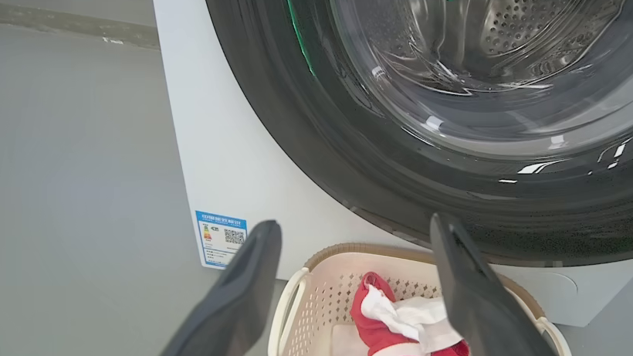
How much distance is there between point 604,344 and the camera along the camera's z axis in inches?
19.90

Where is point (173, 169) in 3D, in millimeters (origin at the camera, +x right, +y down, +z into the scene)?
(-260, -16, 728)

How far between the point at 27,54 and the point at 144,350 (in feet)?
3.024

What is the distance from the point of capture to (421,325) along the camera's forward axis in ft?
1.242

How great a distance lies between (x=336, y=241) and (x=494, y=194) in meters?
0.214

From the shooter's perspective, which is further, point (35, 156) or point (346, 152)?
point (35, 156)

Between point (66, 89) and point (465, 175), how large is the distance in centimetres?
92.4

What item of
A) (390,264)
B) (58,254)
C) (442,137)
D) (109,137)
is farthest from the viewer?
(109,137)

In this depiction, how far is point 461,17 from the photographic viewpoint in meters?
0.314

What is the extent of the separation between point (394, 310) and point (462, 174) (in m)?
0.154

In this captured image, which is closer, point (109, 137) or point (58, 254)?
point (58, 254)

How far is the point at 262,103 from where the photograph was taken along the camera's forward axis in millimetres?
343

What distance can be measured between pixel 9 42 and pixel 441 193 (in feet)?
4.070

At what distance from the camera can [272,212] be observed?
1.543 ft

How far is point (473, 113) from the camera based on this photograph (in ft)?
1.147

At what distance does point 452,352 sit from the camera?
407 mm

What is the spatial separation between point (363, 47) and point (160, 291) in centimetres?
43.4

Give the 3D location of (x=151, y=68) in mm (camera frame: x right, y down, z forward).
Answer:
(-424, -285, 1014)

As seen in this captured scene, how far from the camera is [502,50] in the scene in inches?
12.72

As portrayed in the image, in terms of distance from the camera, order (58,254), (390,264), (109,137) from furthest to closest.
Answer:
(109,137)
(58,254)
(390,264)

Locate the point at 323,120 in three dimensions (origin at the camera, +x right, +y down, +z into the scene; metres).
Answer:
(0.007, -0.053, 0.343)

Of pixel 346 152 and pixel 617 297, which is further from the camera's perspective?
pixel 617 297

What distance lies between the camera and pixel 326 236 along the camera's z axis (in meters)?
0.481
